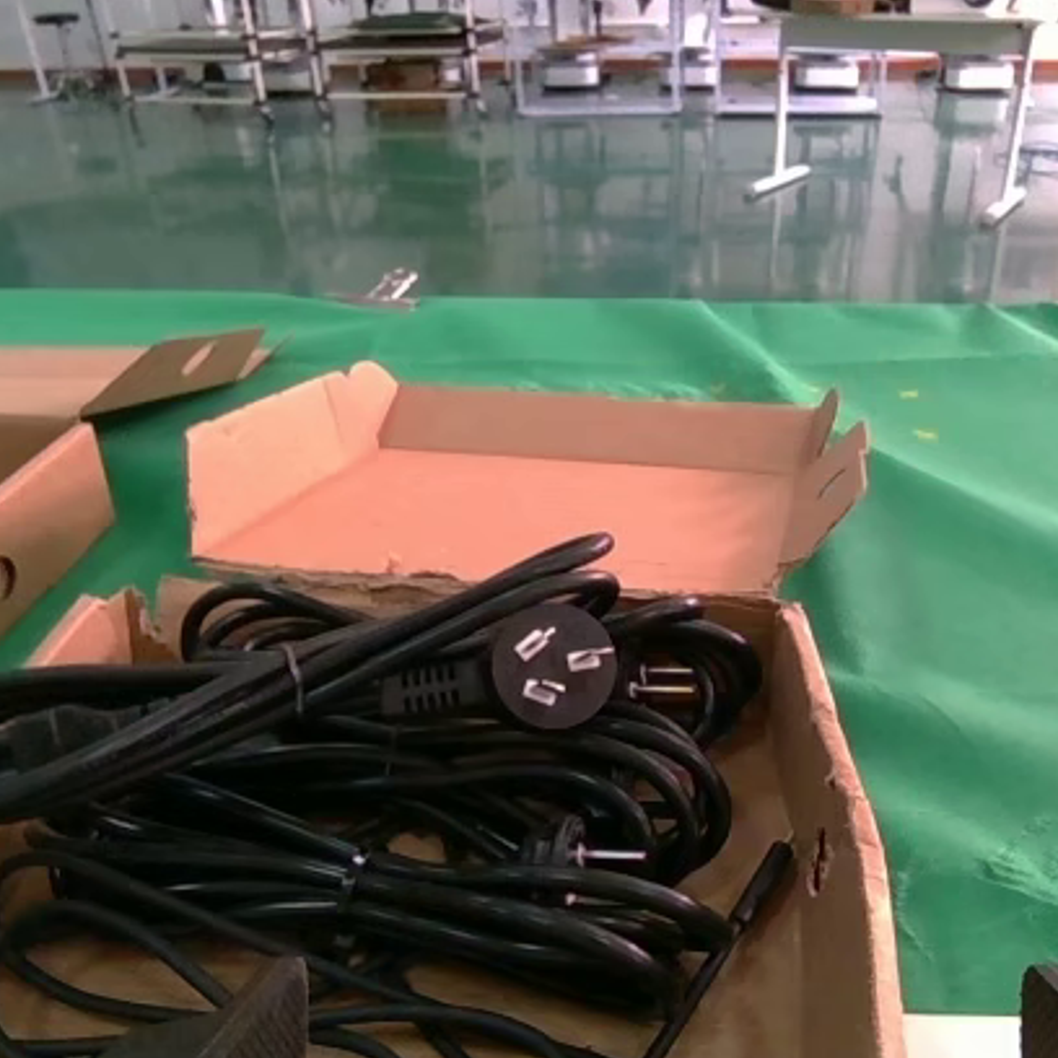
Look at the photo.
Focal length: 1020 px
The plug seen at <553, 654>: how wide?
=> approx. 3.7 centimeters
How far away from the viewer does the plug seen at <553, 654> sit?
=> approx. 30.0 centimeters
